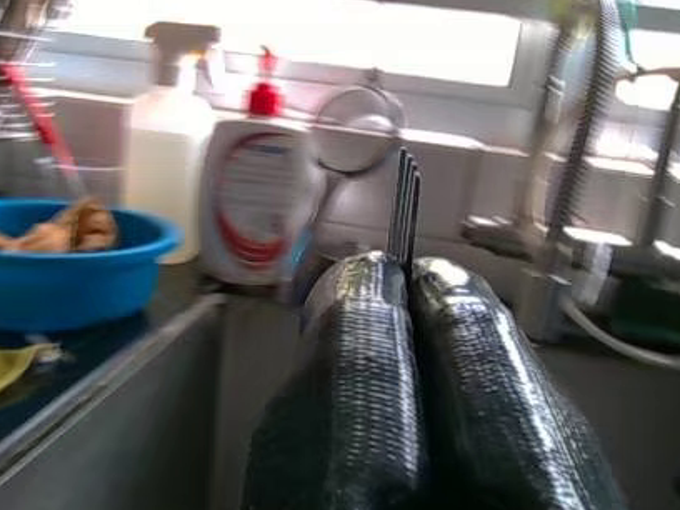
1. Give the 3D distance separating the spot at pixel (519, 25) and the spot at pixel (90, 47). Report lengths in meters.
0.368 m
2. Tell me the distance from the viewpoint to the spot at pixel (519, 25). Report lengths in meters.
0.575 m
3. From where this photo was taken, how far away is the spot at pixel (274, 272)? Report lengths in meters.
0.530 m
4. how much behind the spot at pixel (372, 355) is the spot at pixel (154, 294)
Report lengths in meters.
0.424 m
